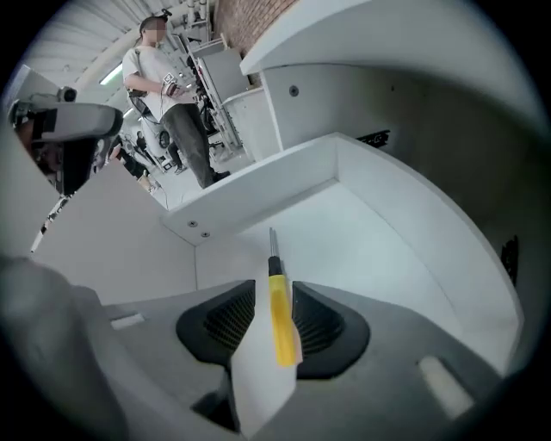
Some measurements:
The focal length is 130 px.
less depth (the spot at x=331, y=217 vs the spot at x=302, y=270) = spot at x=302, y=270
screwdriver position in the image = x=281, y=319
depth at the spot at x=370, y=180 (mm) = 145
